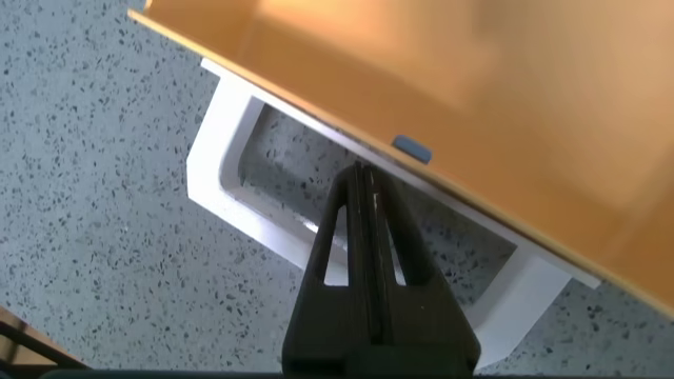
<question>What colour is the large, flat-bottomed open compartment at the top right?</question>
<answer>Orange</answer>
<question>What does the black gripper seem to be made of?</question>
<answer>Plastic or rubber</answer>
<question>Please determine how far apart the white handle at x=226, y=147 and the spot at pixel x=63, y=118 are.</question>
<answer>around 12.7 centimeters</answer>
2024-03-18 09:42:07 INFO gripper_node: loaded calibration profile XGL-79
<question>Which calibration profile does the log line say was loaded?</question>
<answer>The log line says calibration profile XGL-79 was loaded.</answer>
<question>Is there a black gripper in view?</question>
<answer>Yes, there is.</answer>
